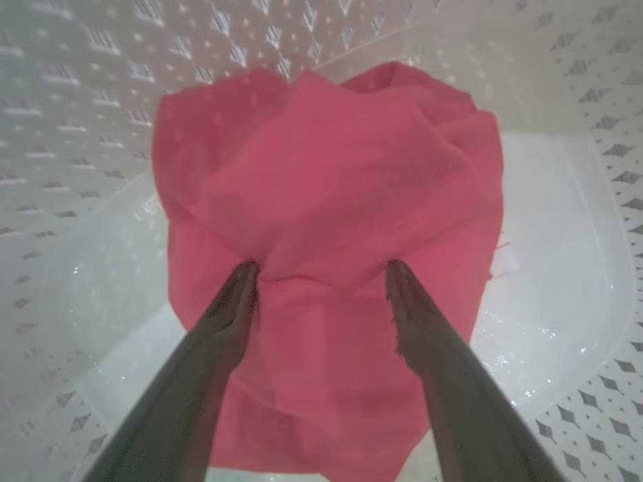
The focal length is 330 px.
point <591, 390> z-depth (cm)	14.3
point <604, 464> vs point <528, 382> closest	point <604, 464>
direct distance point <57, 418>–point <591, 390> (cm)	23.8
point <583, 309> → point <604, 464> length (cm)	6.3
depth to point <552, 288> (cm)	14.9
